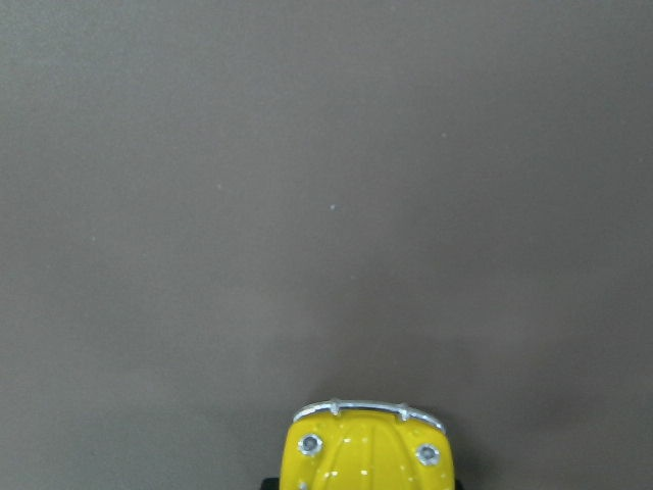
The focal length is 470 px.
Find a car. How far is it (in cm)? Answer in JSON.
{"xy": [345, 444], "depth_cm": 12.6}
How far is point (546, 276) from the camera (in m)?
0.145
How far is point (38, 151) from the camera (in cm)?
14.8
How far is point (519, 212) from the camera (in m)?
0.143
